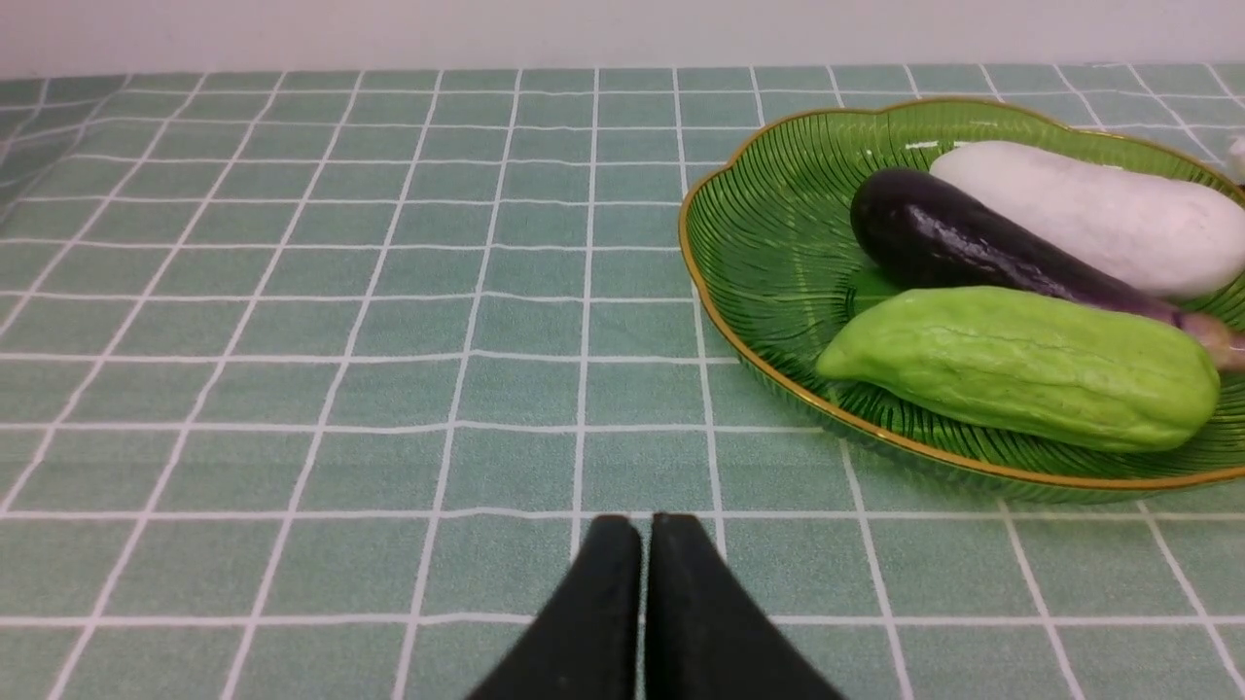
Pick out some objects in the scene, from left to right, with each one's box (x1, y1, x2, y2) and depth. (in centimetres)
- green bowl: [680, 98, 1245, 504], 40.4 cm
- green vegetable: [816, 286, 1220, 452], 29.6 cm
- purple eggplant: [850, 167, 1245, 372], 36.5 cm
- white radish: [930, 140, 1245, 300], 34.4 cm

